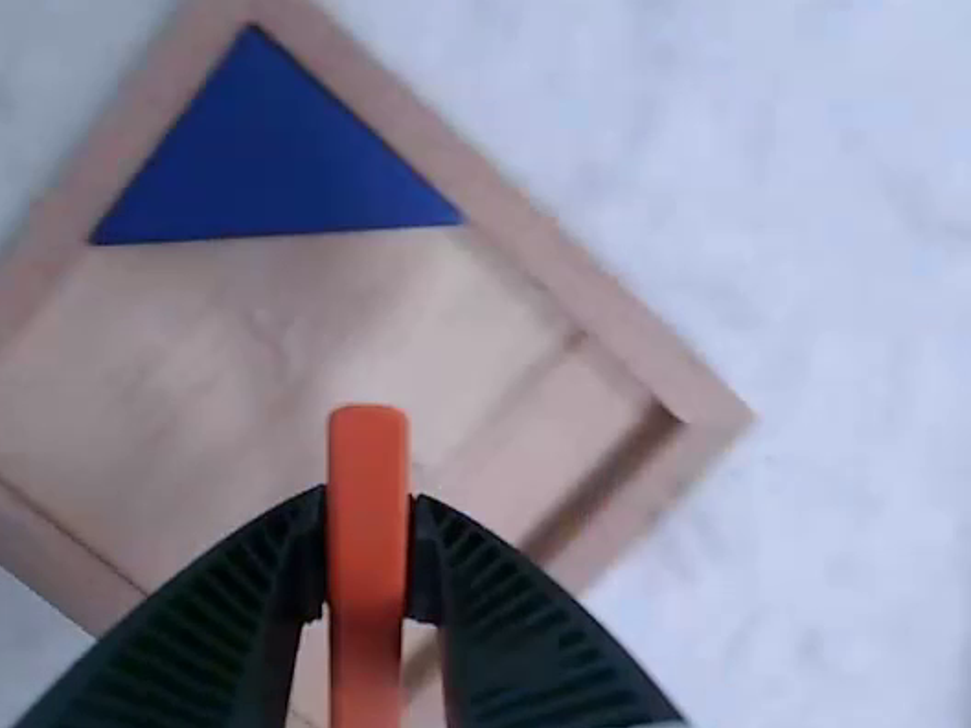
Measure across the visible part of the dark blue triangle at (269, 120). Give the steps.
Real size ≈ 3.4 cm
Opposite edges: (265, 34), (276, 234)
Apparent size = √((276 - 265)² + (234 - 34)²) = 200 px
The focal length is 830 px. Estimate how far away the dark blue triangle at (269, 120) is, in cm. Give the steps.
Depth = focal length × real size / apparent size = 830 × 3.4 / 200 = 14.1 cm
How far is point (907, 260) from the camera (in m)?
0.157
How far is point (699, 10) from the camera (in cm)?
14.6
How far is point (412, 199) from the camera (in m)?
0.151
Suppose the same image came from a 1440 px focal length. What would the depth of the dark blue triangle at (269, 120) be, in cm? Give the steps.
Depth = focal length × real size / apparent size = 1440 × 3.4 / 200 = 24.5 cm
